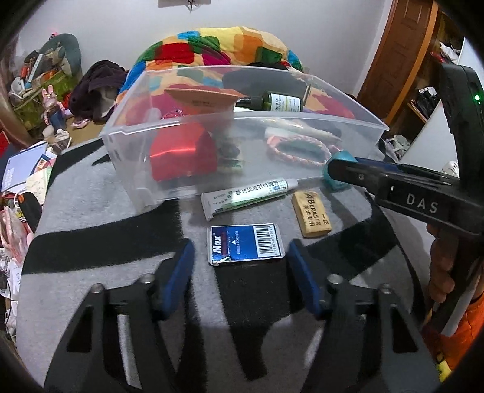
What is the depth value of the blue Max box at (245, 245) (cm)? Depth: 12.2 cm.
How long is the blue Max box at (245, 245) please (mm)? Around 51 mm long.
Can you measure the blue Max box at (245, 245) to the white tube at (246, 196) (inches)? I get 1.6 in.
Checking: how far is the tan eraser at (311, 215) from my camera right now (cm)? Roughly 13.9 cm from the viewpoint.
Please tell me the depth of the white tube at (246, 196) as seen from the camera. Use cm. 14.5 cm from the camera.
